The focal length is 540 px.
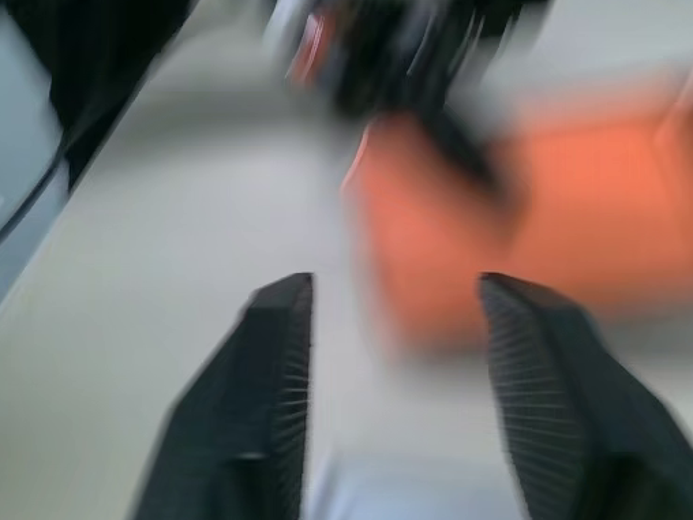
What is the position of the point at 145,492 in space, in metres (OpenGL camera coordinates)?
(-0.022, -0.026, -0.060)

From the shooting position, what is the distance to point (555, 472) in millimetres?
65

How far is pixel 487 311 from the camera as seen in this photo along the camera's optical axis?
99 millimetres

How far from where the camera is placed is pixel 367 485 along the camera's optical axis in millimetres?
149

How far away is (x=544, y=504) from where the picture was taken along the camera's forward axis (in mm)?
68

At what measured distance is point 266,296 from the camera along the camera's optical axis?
8.7 cm

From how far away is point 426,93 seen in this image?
0.589 ft

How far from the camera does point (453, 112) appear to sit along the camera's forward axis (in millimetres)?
179

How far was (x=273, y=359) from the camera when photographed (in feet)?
0.225

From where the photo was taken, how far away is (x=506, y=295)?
0.286 feet

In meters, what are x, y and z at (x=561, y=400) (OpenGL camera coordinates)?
(0.026, -0.017, -0.065)
